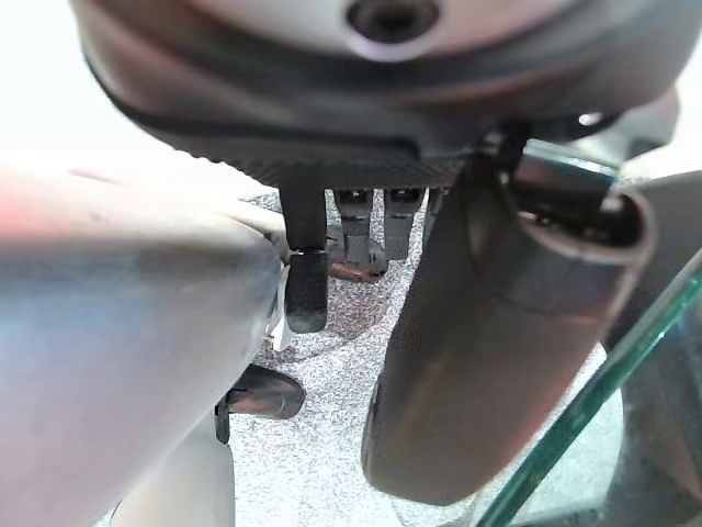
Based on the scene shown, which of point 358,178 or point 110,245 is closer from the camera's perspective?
point 110,245

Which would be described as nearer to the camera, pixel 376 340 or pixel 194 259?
pixel 194 259

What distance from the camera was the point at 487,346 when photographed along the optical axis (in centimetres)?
6.8

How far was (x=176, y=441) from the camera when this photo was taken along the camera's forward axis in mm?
93

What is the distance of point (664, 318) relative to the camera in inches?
6.28

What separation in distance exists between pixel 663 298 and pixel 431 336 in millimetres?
160

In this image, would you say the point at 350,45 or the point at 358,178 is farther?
the point at 358,178

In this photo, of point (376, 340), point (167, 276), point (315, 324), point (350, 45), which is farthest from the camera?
point (376, 340)

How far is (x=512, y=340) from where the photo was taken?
6.5cm

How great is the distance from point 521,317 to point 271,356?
1.647 feet

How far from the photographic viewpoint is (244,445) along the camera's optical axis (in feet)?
1.76

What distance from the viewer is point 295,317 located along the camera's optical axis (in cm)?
13.5

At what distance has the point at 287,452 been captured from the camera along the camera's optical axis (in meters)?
0.55

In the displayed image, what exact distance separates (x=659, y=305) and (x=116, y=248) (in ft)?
0.71

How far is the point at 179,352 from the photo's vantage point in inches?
3.15

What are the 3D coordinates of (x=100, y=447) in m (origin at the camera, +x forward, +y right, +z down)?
(0.062, -0.050, 0.032)

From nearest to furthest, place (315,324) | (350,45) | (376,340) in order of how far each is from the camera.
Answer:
(350,45), (315,324), (376,340)

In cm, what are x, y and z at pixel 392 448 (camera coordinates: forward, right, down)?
(9.4, 0.7, 4.8)

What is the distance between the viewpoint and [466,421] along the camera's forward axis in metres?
0.08

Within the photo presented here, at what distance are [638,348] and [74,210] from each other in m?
0.21

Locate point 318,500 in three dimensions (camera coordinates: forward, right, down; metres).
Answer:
(0.574, -0.085, 0.386)

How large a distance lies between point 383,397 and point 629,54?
0.280ft

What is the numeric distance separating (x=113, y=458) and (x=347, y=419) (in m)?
0.53
